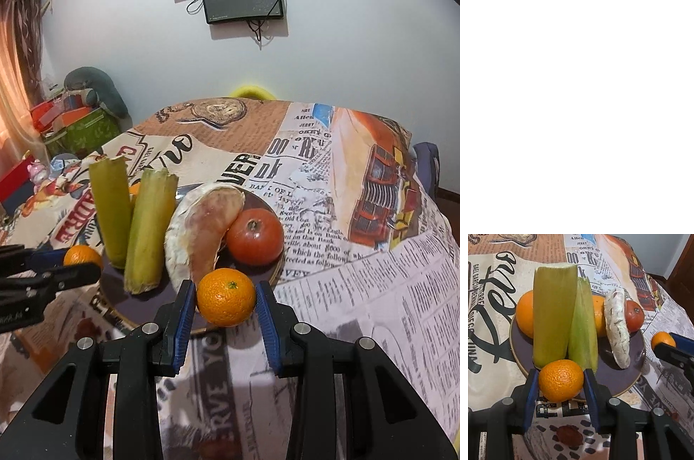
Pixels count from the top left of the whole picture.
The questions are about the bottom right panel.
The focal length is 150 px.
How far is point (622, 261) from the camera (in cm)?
37.7
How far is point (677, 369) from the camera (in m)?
0.21
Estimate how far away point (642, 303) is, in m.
0.30
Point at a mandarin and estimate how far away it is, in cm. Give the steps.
Pixel: (561, 381)
Endpoints: (555, 360), (567, 400)
Size in pixels = √((567 − 555)² + (400 − 360)²) = 42 px
Physical size ≈ 3.8 cm
Depth = focal length × physical size ÷ size in pixels = 150 × 3.8 ÷ 42 = 13.6 cm
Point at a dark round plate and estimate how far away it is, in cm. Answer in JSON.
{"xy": [619, 380], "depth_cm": 17.1}
